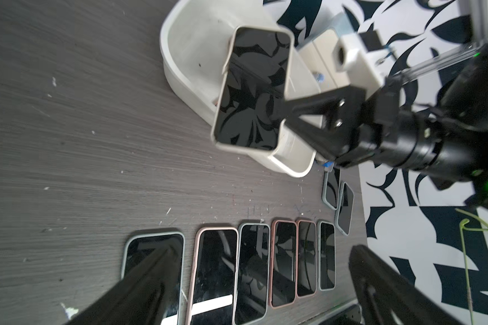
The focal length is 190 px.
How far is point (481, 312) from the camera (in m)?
0.51
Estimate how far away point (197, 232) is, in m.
0.30
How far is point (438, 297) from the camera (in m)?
0.57
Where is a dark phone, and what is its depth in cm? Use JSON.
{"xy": [247, 127], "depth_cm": 19.7}
